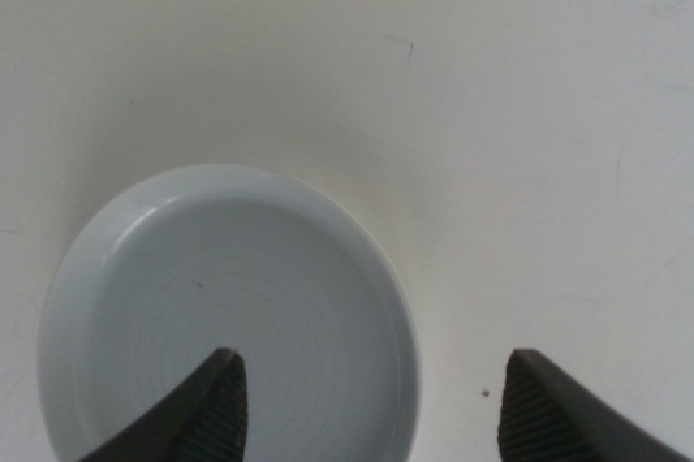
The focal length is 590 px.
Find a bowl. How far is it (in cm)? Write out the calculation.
Location: (233, 324)
Opposite edges: (41, 316), (409, 316)
Size in pixels = 409 - 41 = 368 px
Real size ~ 16.5 cm
Depth = focal length * real size / size in pixels = 590 * 16.5 / 368 = 26.5 cm
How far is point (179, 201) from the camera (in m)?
0.267
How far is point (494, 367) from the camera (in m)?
0.257
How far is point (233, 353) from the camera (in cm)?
11.2
